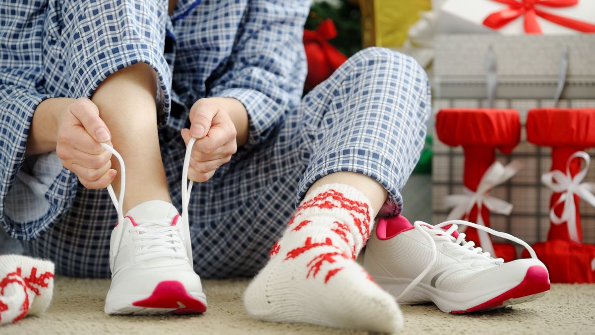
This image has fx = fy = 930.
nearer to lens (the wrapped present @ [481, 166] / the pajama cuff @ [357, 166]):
pajama cuff
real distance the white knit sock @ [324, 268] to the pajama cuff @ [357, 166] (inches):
8.0
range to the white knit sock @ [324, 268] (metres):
1.029
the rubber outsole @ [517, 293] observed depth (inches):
44.5
